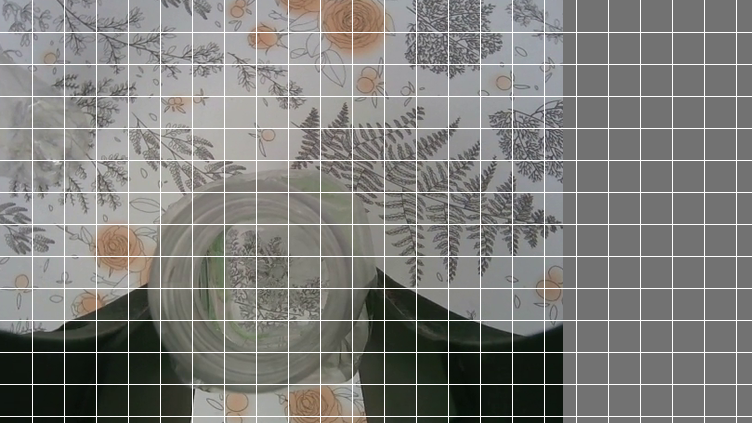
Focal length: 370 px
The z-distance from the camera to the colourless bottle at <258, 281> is 8.4 inches.
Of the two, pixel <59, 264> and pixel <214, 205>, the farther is pixel <59, 264>.
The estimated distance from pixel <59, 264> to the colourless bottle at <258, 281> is 4.9 inches.
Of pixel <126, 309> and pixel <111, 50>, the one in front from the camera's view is pixel <126, 309>.
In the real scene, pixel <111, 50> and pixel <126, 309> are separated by 8.6 inches, point to point.
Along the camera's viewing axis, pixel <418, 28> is 8.9 inches out.
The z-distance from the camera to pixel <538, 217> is 8.0 inches.
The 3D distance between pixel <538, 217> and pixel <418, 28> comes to 5.3 inches.
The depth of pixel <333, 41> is 9.1 inches.
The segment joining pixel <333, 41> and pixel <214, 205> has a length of 6.8 inches.
